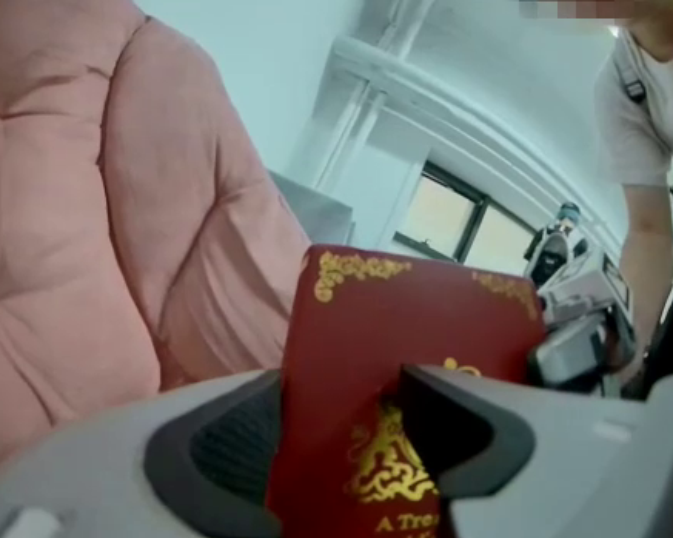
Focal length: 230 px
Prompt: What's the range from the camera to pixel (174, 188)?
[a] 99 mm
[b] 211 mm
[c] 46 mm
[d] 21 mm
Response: [b]

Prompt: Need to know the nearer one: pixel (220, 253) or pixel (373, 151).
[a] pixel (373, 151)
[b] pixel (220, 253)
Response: [b]

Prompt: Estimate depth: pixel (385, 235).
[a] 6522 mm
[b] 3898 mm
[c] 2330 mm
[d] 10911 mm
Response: [c]

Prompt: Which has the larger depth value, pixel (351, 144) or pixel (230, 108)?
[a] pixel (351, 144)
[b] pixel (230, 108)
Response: [a]

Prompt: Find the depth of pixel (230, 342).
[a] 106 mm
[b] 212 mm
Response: [b]

